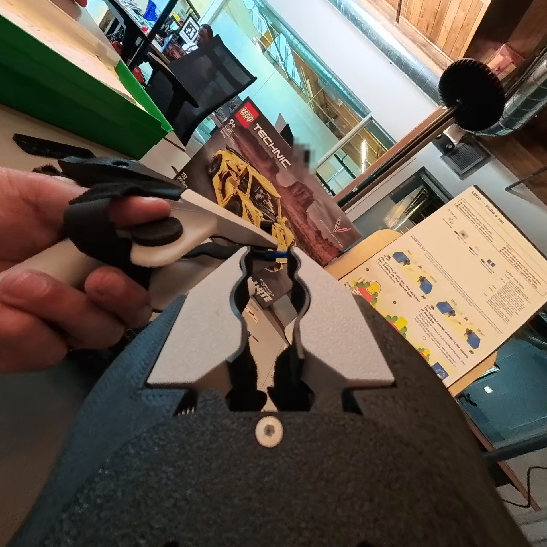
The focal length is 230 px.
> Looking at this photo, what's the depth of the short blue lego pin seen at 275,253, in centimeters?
Depth: 14.8 centimeters.
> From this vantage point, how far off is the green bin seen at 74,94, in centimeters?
The camera is 33.3 centimeters from the green bin seen at 74,94.
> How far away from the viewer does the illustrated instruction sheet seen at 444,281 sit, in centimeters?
I'd say 48.2 centimeters.
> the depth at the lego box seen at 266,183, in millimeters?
I'd estimate 490 millimeters.
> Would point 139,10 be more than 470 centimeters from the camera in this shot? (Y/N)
N
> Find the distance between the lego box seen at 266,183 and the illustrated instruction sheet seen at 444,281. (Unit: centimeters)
Just about 42.8 centimeters.
